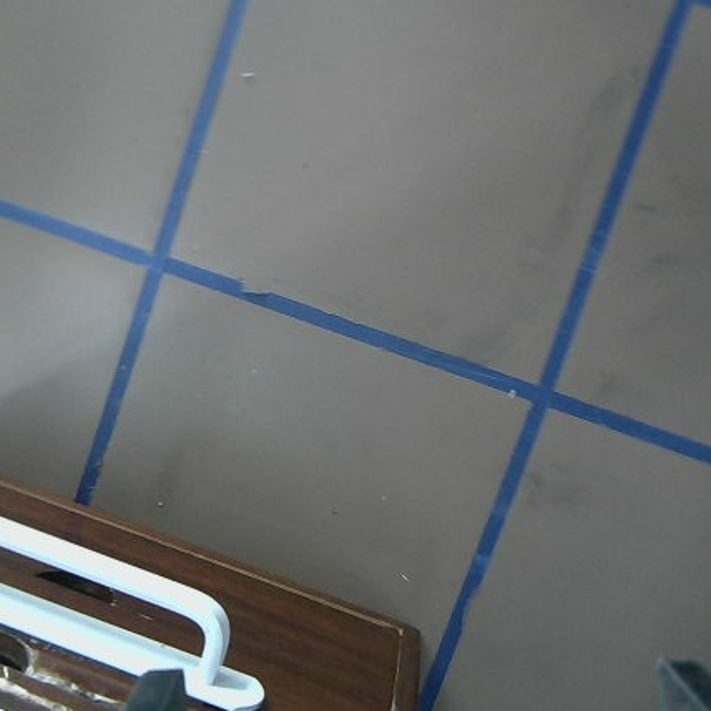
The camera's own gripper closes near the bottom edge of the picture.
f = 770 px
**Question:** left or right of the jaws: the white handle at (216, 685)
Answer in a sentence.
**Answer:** I'm going with left.

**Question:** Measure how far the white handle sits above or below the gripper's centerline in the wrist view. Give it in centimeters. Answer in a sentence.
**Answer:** I'd say 7.2 centimetres down.

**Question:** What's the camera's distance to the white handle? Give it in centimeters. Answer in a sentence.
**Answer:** It's 31.2 centimetres away.

